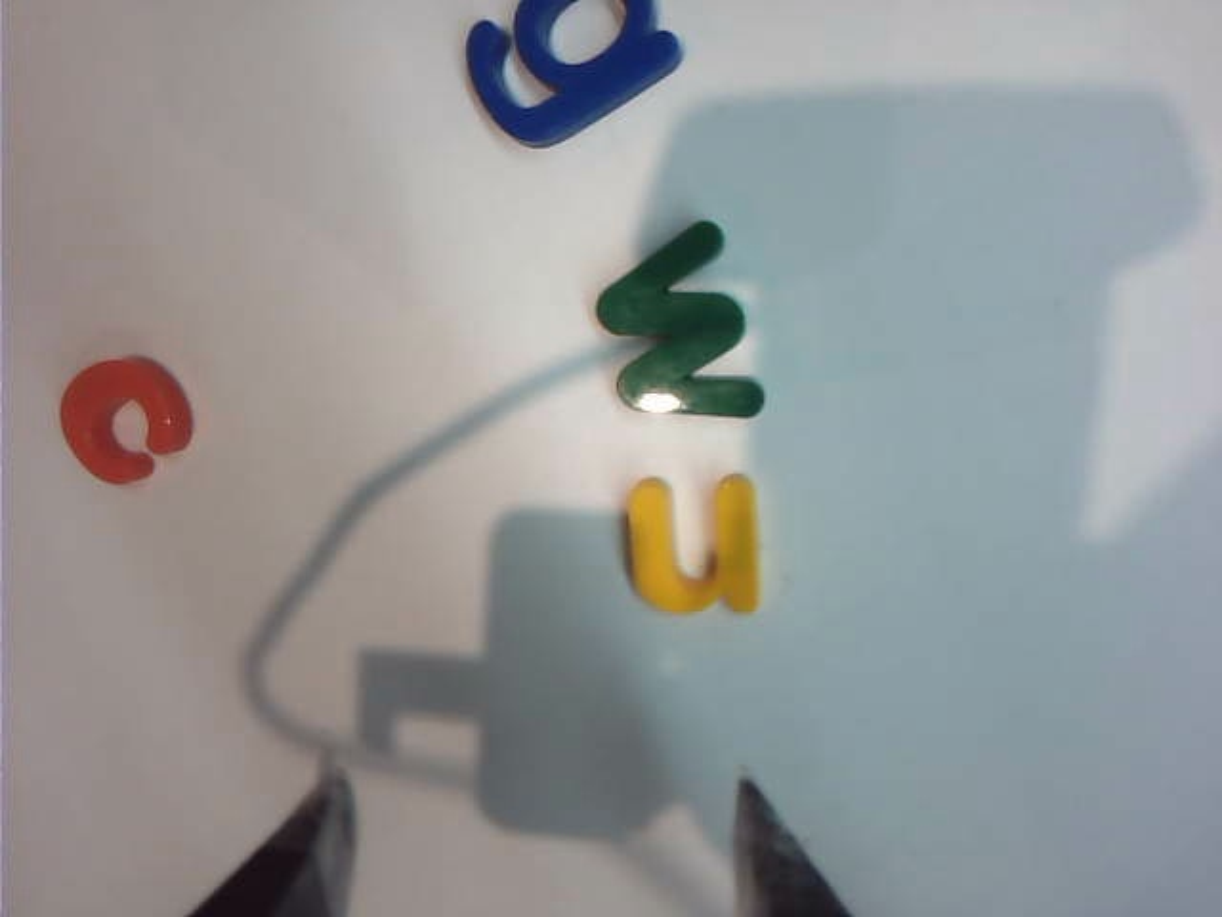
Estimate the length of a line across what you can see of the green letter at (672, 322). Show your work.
Physical size ≈ 2.7 cm
Edges: (654, 253), (697, 413)
Size in the image = √((697 - 654)² + (413 - 253)²) = 166 px
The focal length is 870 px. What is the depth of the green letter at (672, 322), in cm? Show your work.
Depth = focal length · physical size / size in the image = 870 · 2.7 / 166 = 14.2 cm
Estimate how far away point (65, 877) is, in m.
0.190
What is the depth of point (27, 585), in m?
0.179
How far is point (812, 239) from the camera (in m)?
0.141
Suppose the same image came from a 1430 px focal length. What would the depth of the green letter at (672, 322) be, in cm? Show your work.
Depth = focal length · physical size / size in the image = 1430 · 2.7 / 166 = 23.3 cm
